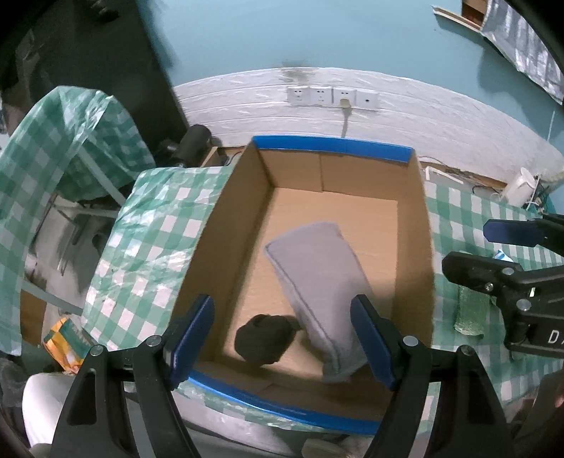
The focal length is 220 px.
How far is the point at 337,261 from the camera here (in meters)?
0.25

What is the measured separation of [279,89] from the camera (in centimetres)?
71.4

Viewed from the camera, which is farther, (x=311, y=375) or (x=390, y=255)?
(x=390, y=255)

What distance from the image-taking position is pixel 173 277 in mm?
333

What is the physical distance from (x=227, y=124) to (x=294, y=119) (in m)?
0.31

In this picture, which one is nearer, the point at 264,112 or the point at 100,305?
the point at 100,305

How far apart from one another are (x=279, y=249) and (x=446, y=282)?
254 millimetres

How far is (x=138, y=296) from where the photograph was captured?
1.033ft

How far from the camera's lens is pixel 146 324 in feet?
0.94

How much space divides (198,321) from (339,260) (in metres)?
0.20

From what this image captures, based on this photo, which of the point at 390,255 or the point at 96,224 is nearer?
the point at 390,255

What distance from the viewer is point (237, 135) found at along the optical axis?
0.95m

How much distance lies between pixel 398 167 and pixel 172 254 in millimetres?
390

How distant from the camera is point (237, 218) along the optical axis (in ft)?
0.94

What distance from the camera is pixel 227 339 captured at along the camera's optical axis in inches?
10.22

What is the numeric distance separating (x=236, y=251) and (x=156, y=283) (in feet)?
0.57

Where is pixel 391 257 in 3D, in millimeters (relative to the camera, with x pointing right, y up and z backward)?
(154, -39, -279)

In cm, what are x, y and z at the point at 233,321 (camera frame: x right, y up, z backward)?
(-6.6, -12.6, -27.3)

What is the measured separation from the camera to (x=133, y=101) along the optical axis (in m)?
0.57

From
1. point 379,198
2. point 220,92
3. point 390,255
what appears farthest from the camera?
point 220,92

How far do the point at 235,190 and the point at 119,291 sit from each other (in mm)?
303

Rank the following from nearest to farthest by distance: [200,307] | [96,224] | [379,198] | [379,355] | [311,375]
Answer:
1. [379,355]
2. [200,307]
3. [311,375]
4. [379,198]
5. [96,224]

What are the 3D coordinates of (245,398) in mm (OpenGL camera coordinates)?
(-30, -136, -135)
